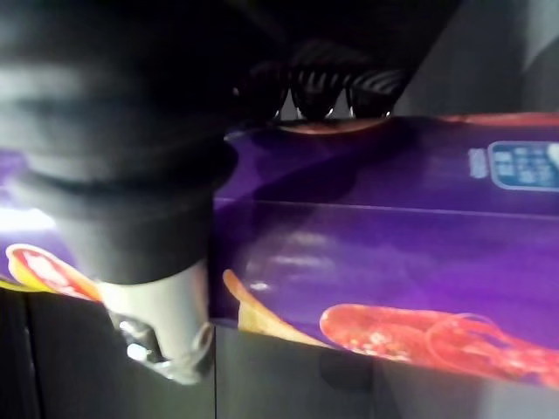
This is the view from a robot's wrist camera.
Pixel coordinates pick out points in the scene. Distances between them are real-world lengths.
* **distance the spot at x=514, y=249 to the spot at x=42, y=158:** 10.0 centimeters
* **the spot at x=159, y=127 distance from viewpoint:** 4.5 centimeters
* **distance from camera to the purple chips package seen at x=393, y=236:** 6.7 centimeters
* **the purple chips package seen at x=393, y=236 to the spot at x=177, y=130 dist:** 5.6 centimeters
* **depth at the spot at x=534, y=202:** 6.2 centimeters
* **estimated depth of the spot at x=407, y=283:** 6.7 centimeters
